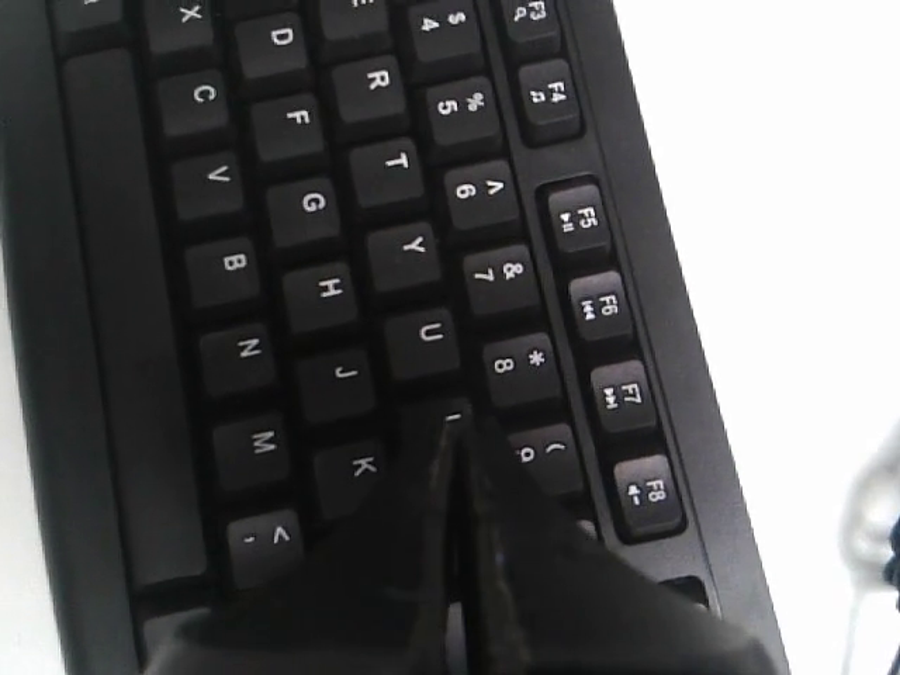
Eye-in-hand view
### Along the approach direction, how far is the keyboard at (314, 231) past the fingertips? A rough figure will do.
2 inches

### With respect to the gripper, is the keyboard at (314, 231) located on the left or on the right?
left

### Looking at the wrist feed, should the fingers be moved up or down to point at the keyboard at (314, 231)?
up

